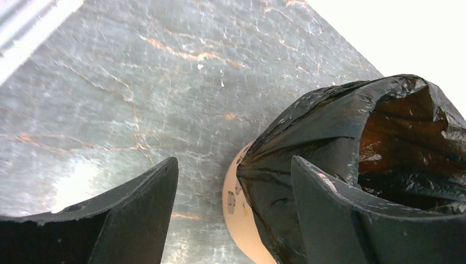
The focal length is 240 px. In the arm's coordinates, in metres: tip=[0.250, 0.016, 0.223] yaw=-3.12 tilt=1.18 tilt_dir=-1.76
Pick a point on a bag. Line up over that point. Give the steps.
Bag: at (377, 129)
Going straight down, the gripper lands at: (167, 179)
Error right in the picture: about 0.233 m
Error up in the picture: about 0.059 m
Picture right, in the arm's axes = (cos(yaw), sin(yaw)) = (cos(-3.12), sin(-3.12)) = (-1.000, -0.022)
Picture up, in the arm's axes = (-sin(yaw), cos(yaw)) = (0.022, -1.000)
Move = error right * picture right + error up * picture up = 0.233 * (-1.000, -0.022) + 0.059 * (0.022, -1.000) = (-0.232, -0.064) m
New position = tip + move = (0.250, 0.016) + (-0.232, -0.064) = (0.018, -0.048) m
Distance to move = sqrt((-0.232)^2 + (-0.064)^2) = 0.241 m
Lined up before the move (within 0.02 m)? 0.241 >= 0.02, so no
